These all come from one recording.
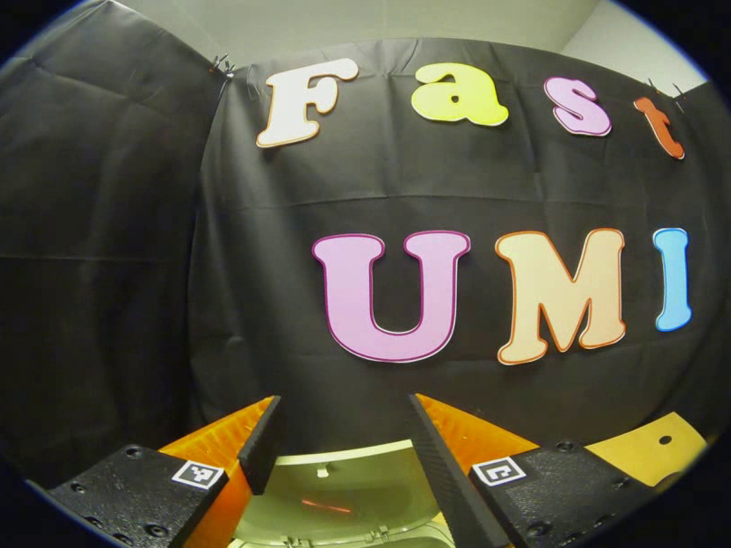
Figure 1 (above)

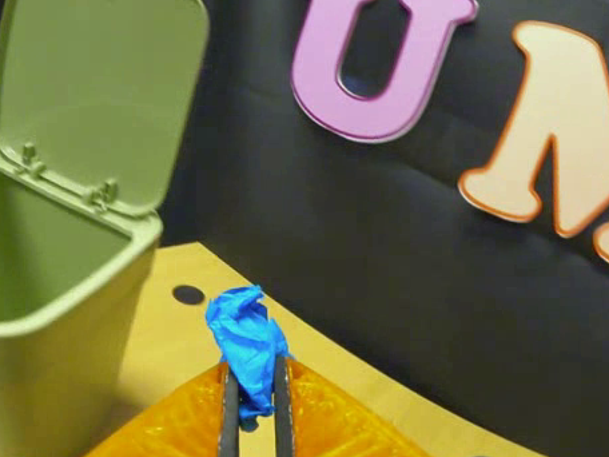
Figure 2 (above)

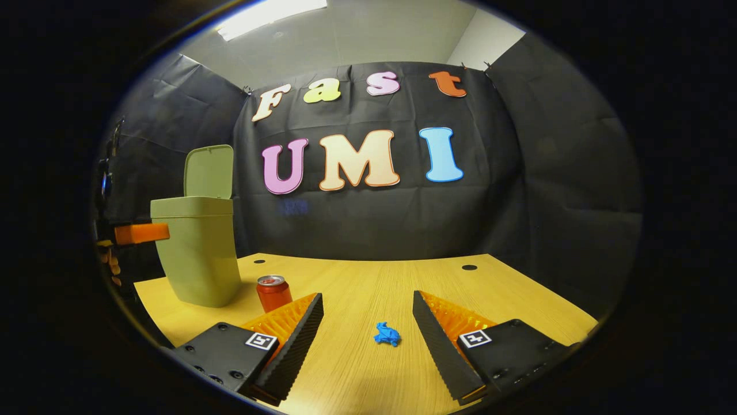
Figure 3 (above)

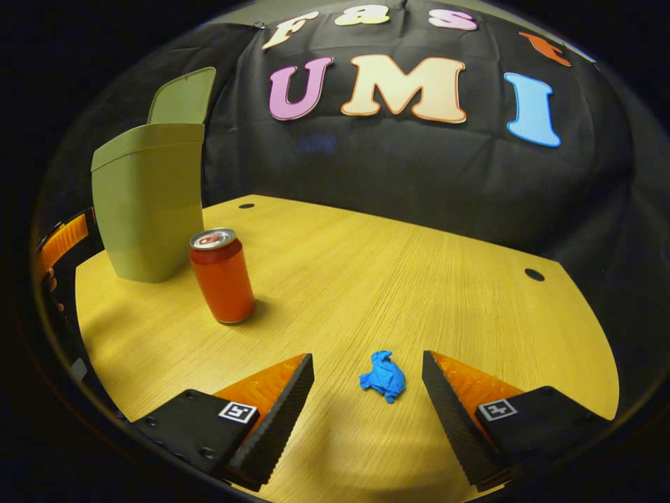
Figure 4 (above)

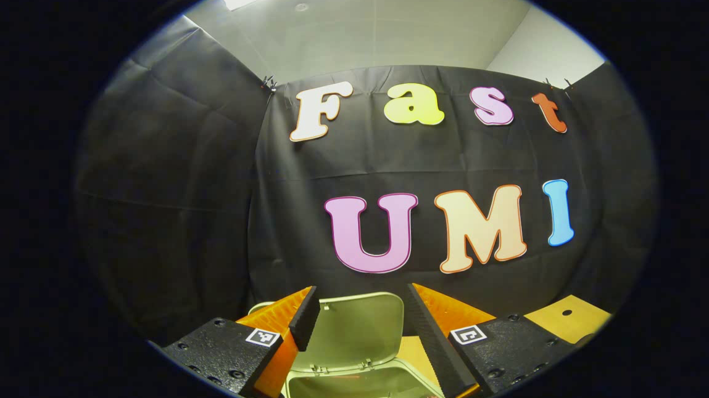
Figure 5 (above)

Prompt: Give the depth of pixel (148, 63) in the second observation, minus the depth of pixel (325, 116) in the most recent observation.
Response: -0.441m

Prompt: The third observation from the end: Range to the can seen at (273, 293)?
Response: About 0.289m

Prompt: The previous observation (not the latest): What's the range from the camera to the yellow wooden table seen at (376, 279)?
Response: About 0.336m

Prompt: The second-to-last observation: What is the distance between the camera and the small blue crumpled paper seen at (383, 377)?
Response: About 0.166m

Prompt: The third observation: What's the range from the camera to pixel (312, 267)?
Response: About 0.676m

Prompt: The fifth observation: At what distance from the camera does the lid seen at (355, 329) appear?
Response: About 0.168m

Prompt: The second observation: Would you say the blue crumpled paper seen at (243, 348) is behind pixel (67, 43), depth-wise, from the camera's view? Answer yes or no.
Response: No

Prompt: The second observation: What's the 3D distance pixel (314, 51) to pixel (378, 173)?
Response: About 0.245m

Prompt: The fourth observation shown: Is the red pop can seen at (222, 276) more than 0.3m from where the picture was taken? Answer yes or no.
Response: No

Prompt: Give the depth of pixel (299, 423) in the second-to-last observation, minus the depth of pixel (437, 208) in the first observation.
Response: -0.379m

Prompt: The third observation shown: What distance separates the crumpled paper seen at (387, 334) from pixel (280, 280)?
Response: About 0.217m

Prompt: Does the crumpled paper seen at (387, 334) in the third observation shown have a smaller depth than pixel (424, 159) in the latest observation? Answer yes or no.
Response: Yes

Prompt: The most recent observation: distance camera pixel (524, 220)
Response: About 0.472m

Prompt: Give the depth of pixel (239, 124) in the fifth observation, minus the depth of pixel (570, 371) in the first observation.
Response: 0.129m

